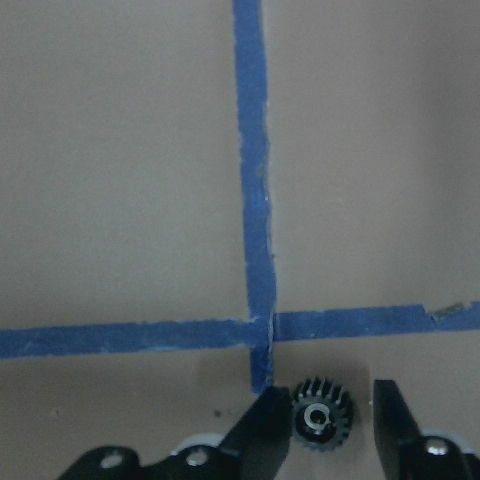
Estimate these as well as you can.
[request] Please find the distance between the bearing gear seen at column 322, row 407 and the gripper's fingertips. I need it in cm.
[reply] The fingertips are 1.1 centimeters from the bearing gear seen at column 322, row 407.
